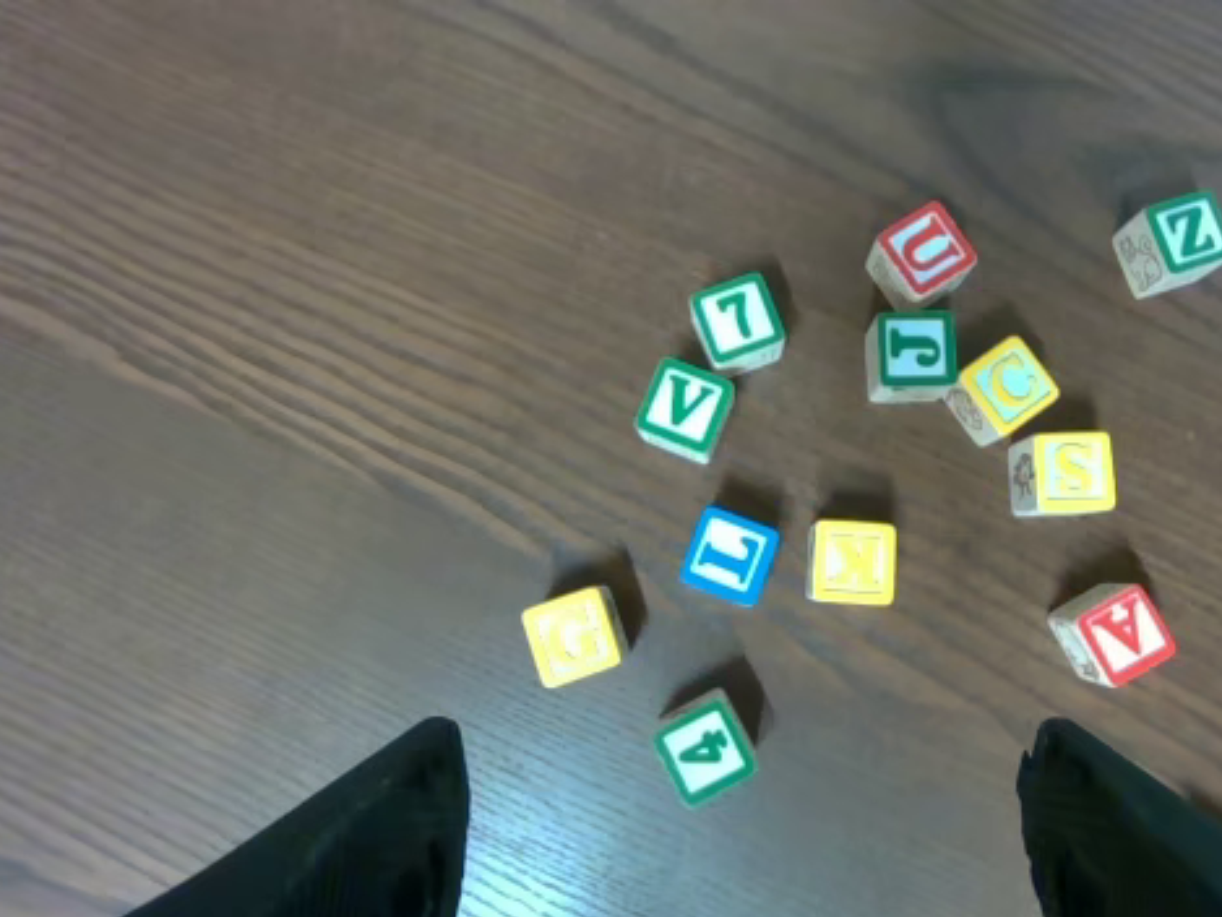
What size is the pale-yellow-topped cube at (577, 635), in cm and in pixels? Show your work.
Physical span ≈ 3.3 cm
Edges: (533, 650), (617, 622)
Span in the image = √((617 - 533)² + (650 - 622)²) = 89 px
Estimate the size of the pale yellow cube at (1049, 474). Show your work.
Physical span ≈ 3.7 cm
Edges: (1012, 477), (1114, 470)
Span in the image = √((1114 - 1012)² + (477 - 470)²) = 102 px
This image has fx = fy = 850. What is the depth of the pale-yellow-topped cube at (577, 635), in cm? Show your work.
Depth = focal length · physical span / span in the image = 850 · 3.3 / 89 = 31.5 cm
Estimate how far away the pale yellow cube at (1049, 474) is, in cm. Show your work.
Depth = focal length · physical span / span in the image = 850 · 3.7 / 102 = 30.8 cm
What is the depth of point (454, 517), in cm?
34.6
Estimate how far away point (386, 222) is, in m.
0.361
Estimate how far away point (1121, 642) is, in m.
0.313
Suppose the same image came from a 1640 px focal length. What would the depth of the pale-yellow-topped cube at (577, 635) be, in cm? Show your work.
Depth = focal length · physical span / span in the image = 1640 · 3.3 / 89 = 60.8 cm
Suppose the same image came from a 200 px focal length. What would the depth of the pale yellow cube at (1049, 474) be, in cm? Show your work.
Depth = focal length · physical span / span in the image = 200 · 3.7 / 102 = 7.3 cm
